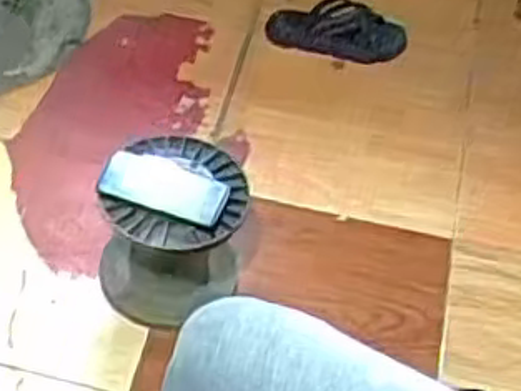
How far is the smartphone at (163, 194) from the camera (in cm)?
125.3
